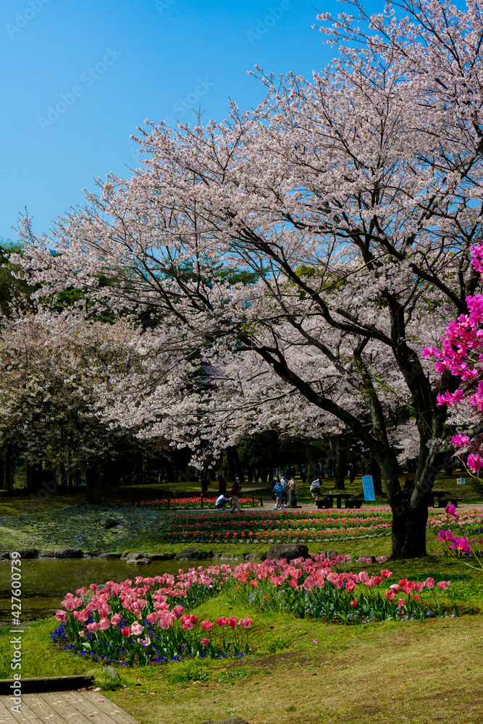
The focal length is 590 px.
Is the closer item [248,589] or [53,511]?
[248,589]

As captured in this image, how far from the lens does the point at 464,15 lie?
9.32 m

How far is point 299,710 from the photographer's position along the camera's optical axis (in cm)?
421

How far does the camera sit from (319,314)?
9.95 m

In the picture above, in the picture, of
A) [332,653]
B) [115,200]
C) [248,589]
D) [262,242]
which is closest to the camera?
[332,653]

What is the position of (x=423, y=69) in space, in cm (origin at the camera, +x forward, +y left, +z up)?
(962, -299, 480)

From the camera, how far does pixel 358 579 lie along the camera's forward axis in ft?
22.3

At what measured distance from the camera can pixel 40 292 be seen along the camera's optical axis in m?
11.7

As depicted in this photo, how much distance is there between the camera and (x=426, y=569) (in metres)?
9.41

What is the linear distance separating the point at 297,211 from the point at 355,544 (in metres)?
8.81

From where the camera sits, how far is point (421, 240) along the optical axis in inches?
448

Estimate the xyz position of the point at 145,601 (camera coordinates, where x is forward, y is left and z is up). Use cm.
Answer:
(629, 103, -257)

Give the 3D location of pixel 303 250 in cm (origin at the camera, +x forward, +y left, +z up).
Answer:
(1139, -119, 216)

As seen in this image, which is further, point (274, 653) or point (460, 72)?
point (460, 72)

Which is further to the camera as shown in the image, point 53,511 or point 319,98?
point 53,511

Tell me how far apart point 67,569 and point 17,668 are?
8.99 metres

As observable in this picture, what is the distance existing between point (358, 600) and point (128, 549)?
11.6m

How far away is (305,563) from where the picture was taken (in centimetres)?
794

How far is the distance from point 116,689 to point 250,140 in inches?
344

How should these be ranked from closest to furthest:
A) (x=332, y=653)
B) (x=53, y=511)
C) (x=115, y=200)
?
(x=332, y=653)
(x=115, y=200)
(x=53, y=511)

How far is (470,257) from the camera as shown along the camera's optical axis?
389 inches

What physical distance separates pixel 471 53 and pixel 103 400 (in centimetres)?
1016

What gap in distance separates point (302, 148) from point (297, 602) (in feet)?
24.3
